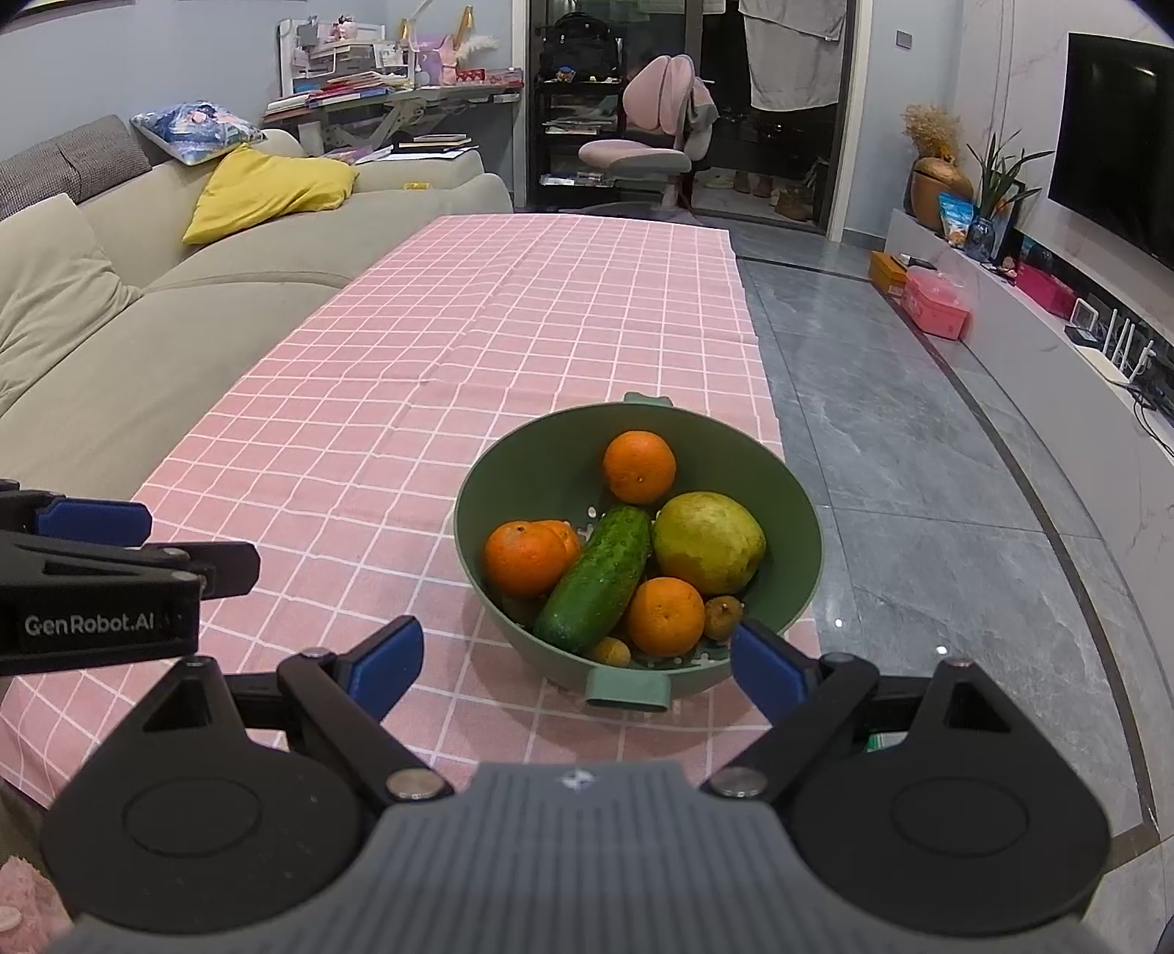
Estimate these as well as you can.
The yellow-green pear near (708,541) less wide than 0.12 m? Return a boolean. true
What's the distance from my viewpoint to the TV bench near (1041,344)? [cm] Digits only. 118.6
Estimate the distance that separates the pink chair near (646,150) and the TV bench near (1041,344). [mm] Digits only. 1650
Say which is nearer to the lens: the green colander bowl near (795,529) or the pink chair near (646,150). green colander bowl
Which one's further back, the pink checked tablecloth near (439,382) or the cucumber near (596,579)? pink checked tablecloth
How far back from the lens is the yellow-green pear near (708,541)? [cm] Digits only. 30.2
